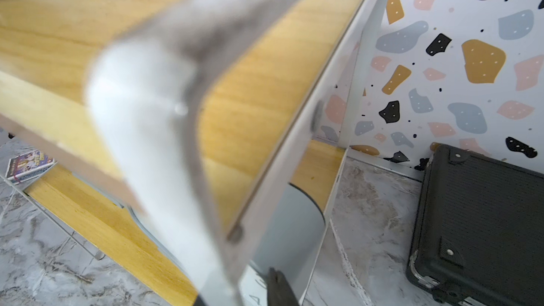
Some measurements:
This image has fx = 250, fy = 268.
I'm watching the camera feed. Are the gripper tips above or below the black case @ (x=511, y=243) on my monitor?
below

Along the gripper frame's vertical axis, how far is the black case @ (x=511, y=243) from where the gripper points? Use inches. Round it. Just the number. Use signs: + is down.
5

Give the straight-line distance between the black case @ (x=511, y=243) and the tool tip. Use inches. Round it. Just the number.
14

